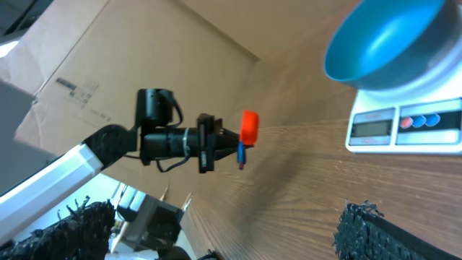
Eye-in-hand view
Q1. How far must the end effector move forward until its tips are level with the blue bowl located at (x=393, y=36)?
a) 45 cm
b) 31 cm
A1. b

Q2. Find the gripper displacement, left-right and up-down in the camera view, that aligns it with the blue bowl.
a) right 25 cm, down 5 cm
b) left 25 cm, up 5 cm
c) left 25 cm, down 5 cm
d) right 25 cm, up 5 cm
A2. d

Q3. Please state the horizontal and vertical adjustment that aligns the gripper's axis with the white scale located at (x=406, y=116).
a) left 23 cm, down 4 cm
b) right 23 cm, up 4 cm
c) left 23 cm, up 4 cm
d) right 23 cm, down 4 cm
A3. d

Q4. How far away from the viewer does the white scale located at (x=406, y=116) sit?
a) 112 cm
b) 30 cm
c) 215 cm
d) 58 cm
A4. b

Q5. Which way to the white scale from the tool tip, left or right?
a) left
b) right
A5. b

